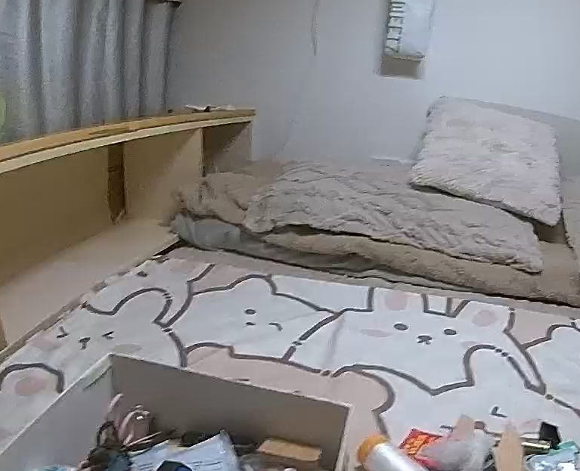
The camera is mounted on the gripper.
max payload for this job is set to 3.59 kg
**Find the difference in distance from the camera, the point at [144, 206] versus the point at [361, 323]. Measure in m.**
0.46 metres

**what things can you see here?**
a pillow, folded blankets, a cartoon-print sheet, a wooden shelf, a grey curtain and an open box of odds and ends.

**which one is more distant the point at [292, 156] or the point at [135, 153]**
the point at [292, 156]

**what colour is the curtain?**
grey

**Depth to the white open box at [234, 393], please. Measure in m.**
0.42 metres

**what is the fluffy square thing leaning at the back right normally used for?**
resting your head on

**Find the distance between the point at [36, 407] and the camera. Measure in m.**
0.50 metres

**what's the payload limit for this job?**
3.59 kg

